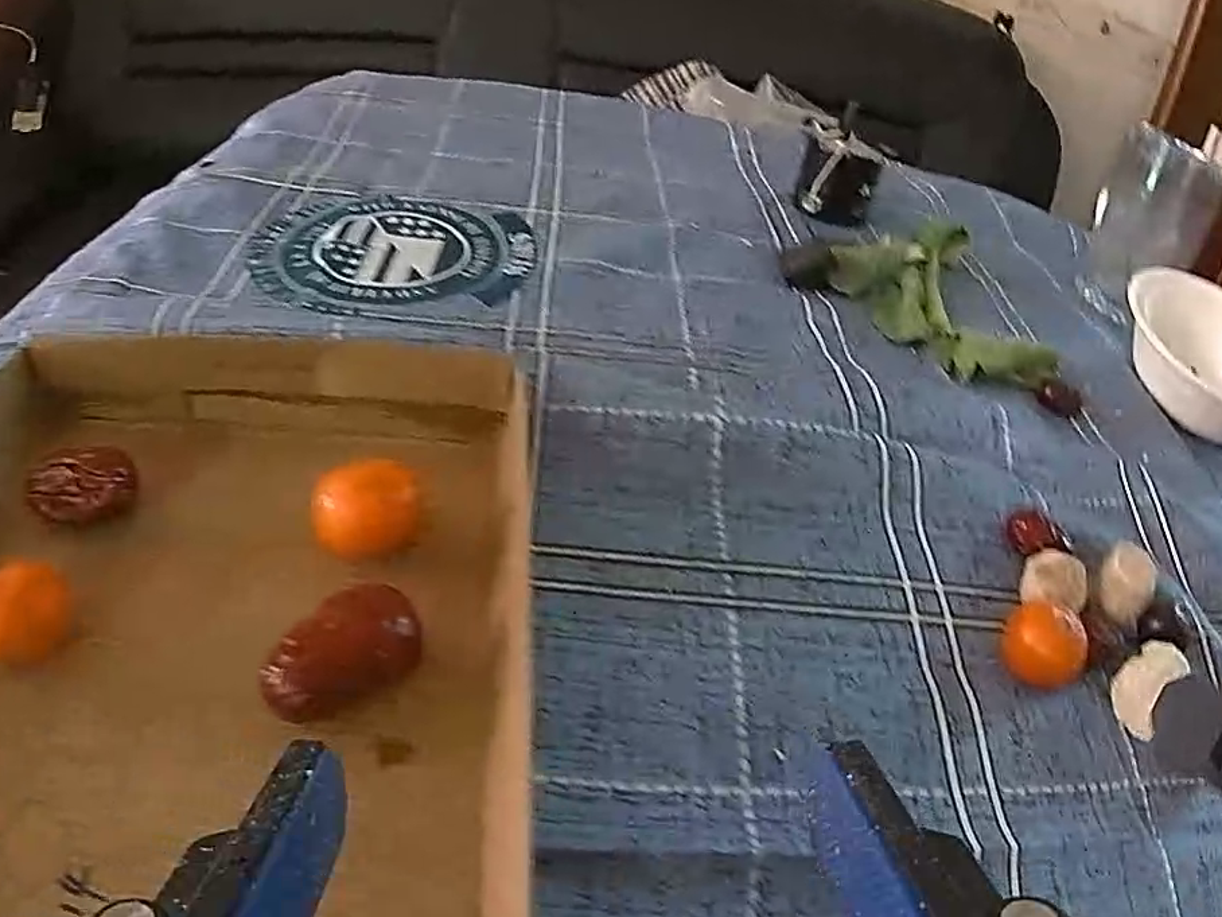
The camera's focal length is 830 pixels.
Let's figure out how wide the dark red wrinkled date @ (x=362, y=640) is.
1.0in
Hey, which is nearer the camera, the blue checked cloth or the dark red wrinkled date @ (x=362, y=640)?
The dark red wrinkled date
